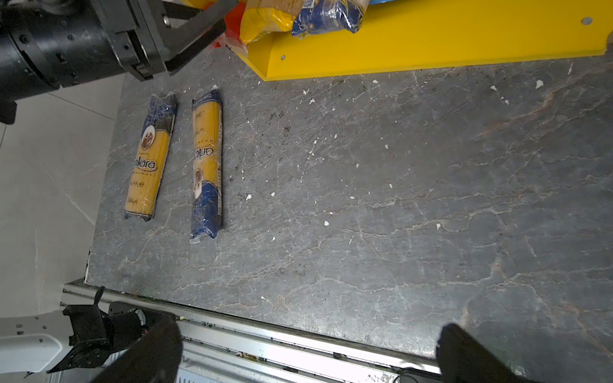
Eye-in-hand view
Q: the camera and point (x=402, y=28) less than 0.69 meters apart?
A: Yes.
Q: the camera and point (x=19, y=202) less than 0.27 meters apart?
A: No.
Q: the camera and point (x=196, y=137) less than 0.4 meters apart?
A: No.
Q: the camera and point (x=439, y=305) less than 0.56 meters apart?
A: Yes.
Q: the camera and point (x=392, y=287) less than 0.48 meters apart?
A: Yes.
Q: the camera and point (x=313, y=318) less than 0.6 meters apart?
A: Yes.
